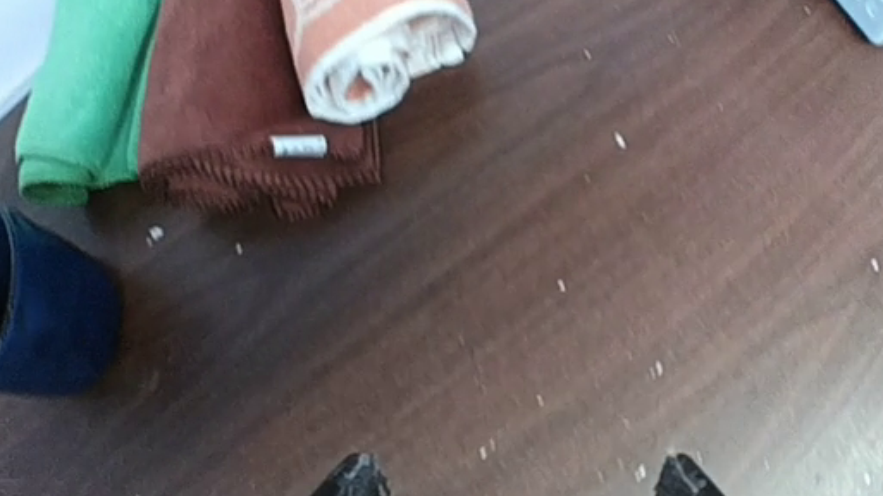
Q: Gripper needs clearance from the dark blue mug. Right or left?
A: right
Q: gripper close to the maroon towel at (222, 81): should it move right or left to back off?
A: right
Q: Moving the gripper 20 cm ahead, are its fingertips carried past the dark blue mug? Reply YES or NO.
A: YES
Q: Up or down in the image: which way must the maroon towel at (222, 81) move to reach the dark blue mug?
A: down
